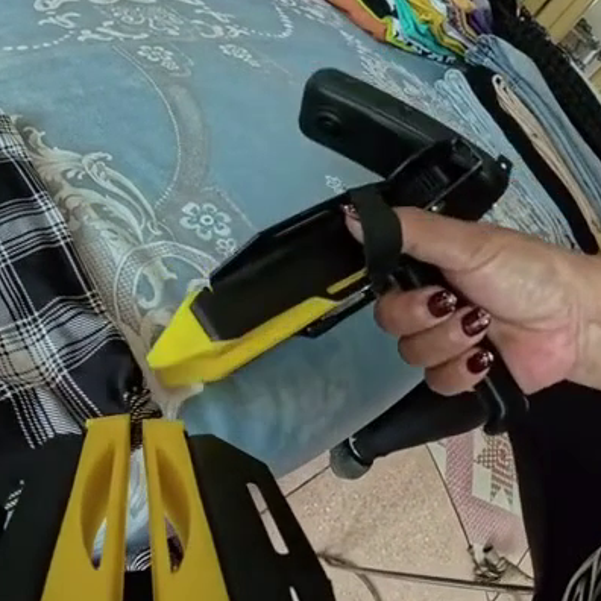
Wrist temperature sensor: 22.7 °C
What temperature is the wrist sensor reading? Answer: The wrist sensor reads 22.7 °C.
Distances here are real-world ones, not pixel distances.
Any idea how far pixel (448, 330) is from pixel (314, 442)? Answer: 184 millimeters
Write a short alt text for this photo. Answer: A person holds a black and yellow handheld gripper over a bed with folded clothes on it.
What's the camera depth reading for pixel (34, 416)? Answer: 204 millimeters
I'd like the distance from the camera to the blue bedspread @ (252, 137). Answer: 508 millimeters
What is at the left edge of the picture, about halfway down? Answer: It is a piece of black and white plaid fabric.
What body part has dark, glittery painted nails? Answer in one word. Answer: Hand
